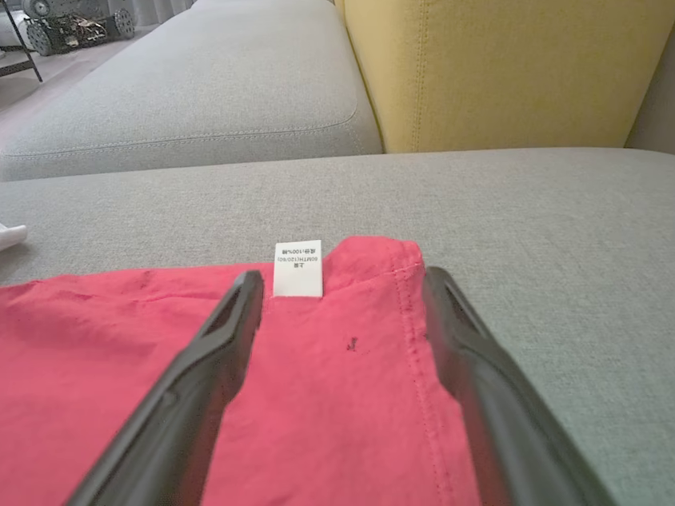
the white label width, estimated ... 2.6 centimetres.
which nearer the white label or the yellow cushion ... The white label.
